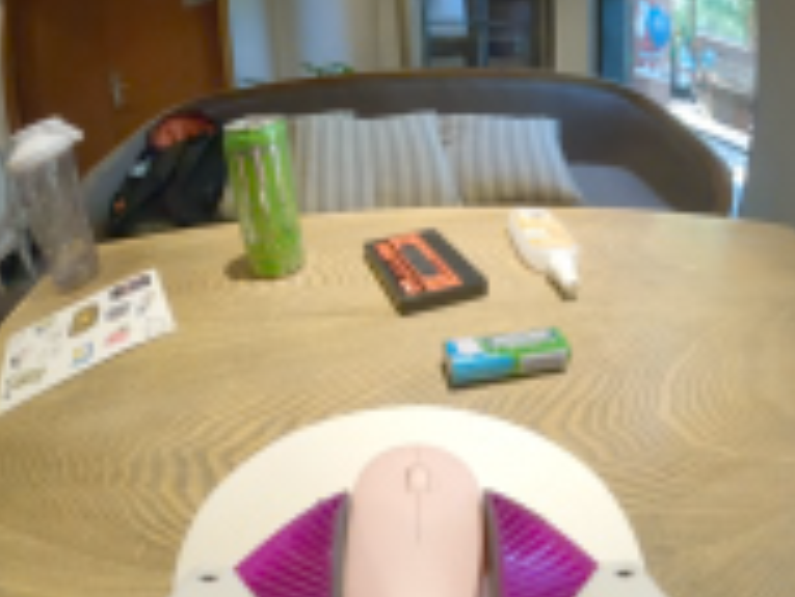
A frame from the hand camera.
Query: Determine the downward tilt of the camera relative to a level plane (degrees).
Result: 33 degrees
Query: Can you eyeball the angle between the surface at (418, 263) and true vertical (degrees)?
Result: 90 degrees
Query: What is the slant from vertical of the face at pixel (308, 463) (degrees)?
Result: 89 degrees
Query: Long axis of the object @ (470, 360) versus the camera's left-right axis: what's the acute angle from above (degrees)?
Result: 8 degrees
